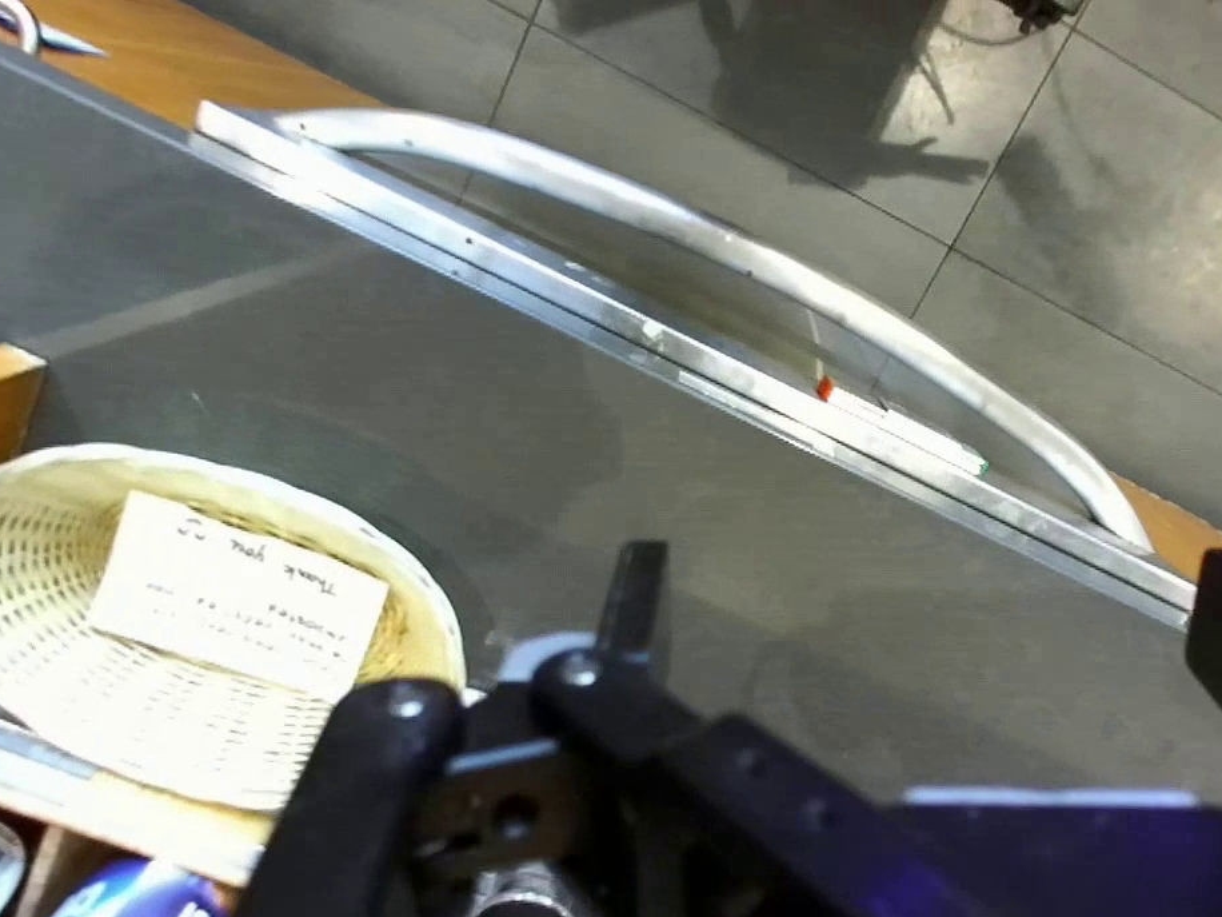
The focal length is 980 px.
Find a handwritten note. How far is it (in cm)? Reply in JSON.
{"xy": [216, 591], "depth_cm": 47.7}
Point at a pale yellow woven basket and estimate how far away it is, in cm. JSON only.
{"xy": [194, 729], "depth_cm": 47.3}
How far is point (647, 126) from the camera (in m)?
1.245
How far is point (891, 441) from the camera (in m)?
0.522
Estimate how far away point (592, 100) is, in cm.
122.6
